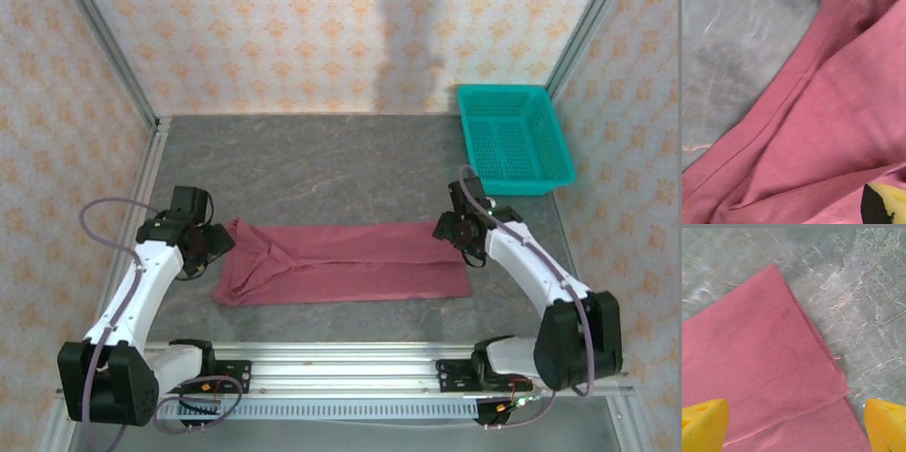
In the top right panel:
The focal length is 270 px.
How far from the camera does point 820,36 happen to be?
198 mm

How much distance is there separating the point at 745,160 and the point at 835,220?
3.54 inches

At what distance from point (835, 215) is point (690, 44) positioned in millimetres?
172

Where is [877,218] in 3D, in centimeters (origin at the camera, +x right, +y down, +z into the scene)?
(2.2, 2.8, 7.6)

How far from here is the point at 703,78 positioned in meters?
0.182

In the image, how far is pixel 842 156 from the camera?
22.0cm

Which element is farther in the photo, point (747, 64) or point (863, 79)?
point (863, 79)

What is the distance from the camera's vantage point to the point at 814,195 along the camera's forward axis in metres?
0.201

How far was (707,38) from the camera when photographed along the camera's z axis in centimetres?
17.8

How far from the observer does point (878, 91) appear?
0.715 ft

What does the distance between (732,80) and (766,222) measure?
101 millimetres

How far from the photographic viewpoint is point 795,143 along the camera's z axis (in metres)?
0.208

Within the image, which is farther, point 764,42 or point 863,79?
point 863,79

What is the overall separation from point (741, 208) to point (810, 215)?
4.8 cm

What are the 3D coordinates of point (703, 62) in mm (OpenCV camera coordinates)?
(-62, -34, 180)

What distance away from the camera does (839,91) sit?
21.0 centimetres

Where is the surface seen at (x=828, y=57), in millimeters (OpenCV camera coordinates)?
(25, -40, 203)

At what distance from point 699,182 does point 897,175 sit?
0.482 feet

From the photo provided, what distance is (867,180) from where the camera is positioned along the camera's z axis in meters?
0.202

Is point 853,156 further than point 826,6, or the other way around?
point 853,156

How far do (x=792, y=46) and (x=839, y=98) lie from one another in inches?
2.11
